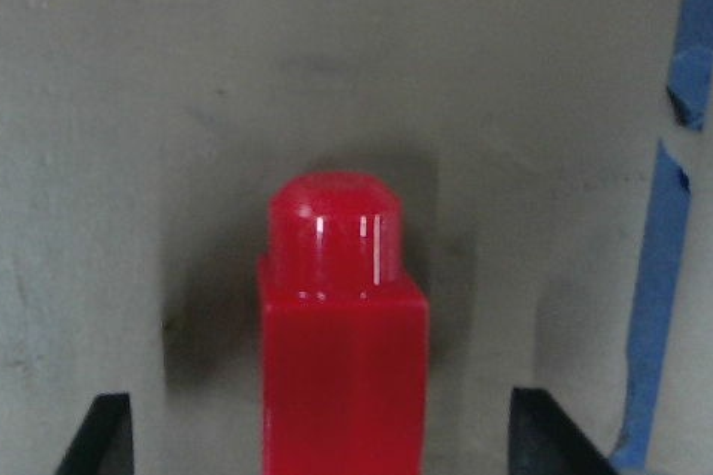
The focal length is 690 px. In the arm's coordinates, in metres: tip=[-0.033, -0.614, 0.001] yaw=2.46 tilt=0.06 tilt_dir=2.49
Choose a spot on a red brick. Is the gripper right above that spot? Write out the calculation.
Red brick: pixel (344, 352)
Spot straight below the gripper: (317, 413)
Offset right in the picture ≈ 0.002 m
Offset up in the picture ≈ 0.026 m
Picture right, in the arm's axes = (cos(yaw), sin(yaw)) = (cos(2.46), sin(2.46)) = (-0.777, 0.630)
Picture up, in the arm's axes = (-sin(yaw), cos(yaw)) = (-0.630, -0.777)
Move = offset right · picture right + offset up · picture up = 0.002 · (-0.777, 0.630) + 0.026 · (-0.630, -0.777) = (-0.018, -0.019) m
New position = tip + move = (-0.033, -0.614) + (-0.018, -0.019) = (-0.051, -0.633) m
Length of the move = √((-0.018)² + (-0.019)²) = 0.026 m
Lined up (within 0.02 m)? 0.026 ≥ 0.02, so no
